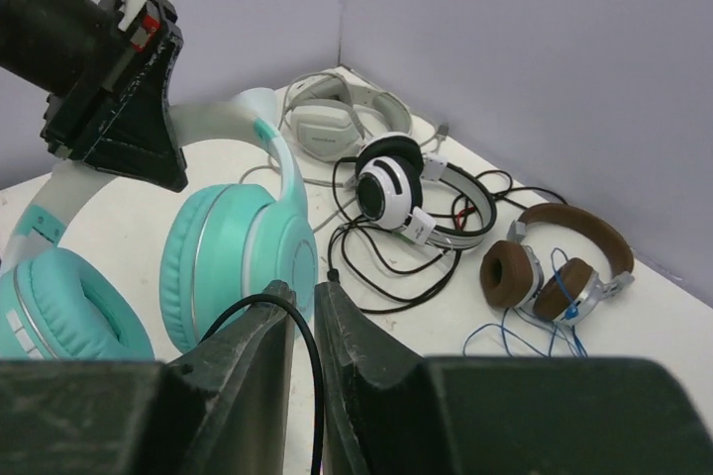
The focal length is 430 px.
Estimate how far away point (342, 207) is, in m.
0.64
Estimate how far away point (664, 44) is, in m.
0.47
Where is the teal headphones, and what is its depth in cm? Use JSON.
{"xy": [59, 316], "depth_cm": 18.4}
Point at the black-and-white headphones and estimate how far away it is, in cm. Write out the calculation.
Location: (392, 160)
Opposite edges: (357, 157), (482, 237)
Apparent size = sqrt((482 - 357)^2 + (237 - 157)^2) = 148 px
Physical size ≈ 19.9 cm
Distance from the camera = focal length * physical size / apparent size = 430 * 19.9 / 148 = 57.8 cm
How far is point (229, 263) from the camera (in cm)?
17.4
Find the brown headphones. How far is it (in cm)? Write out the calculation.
Location: (511, 271)
Opposite edges: (494, 245), (630, 283)
Apparent size = sqrt((630 - 494)^2 + (283 - 245)^2) = 141 px
Physical size ≈ 17.2 cm
Distance from the camera = focal length * physical size / apparent size = 430 * 17.2 / 141 = 52.5 cm
